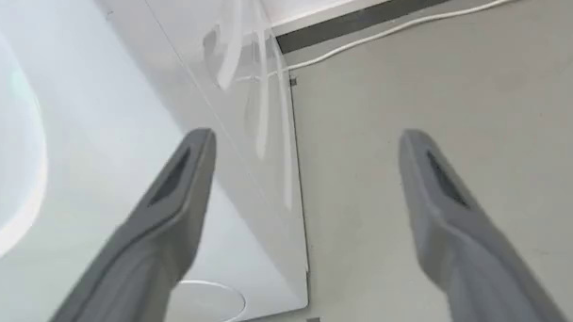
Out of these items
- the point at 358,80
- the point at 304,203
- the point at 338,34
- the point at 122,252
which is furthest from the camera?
the point at 338,34

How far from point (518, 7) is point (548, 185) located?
0.379 meters

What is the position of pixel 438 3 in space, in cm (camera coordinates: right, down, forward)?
(28.6, -29.7, 83.7)

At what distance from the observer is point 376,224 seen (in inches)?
24.10

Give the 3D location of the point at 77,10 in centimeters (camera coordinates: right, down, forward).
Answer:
(-11.7, -8.4, 25.1)

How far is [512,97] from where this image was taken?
66.4 centimetres

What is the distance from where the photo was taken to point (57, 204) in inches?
14.71

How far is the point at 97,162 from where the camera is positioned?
34.0cm

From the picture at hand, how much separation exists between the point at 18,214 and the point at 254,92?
11.00 inches

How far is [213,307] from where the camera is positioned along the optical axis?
1.711ft

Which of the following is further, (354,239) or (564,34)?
(564,34)

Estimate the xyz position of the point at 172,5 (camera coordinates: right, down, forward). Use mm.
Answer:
(-90, -123, 355)

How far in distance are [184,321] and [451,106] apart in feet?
1.562

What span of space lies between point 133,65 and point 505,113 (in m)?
0.553

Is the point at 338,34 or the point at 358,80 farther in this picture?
the point at 338,34

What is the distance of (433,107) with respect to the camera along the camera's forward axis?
704 mm

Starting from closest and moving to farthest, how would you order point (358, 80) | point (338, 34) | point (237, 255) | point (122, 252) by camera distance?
point (122, 252), point (237, 255), point (358, 80), point (338, 34)

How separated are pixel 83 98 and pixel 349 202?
0.425 m

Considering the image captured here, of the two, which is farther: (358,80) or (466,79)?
(358,80)

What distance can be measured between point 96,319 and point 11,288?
479 millimetres

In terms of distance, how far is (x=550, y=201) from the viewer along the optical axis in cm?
55.0

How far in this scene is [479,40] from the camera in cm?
75.8

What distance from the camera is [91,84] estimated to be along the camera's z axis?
0.289 metres
